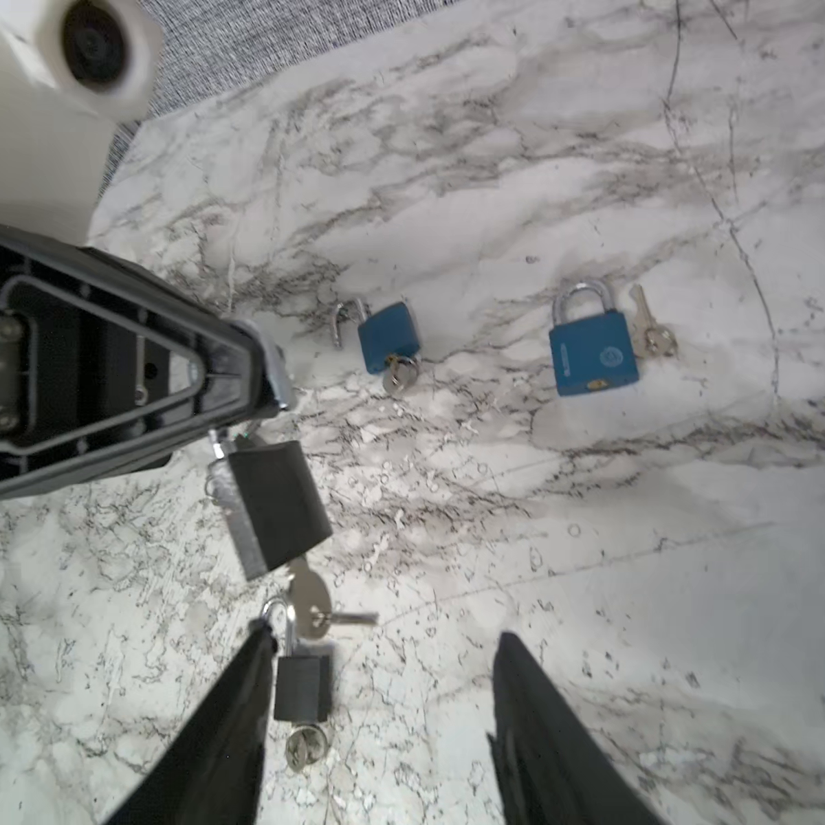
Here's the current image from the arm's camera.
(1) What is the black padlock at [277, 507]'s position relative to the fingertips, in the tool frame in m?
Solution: 0.026 meters to the left, 0.012 meters up, 0.030 meters forward
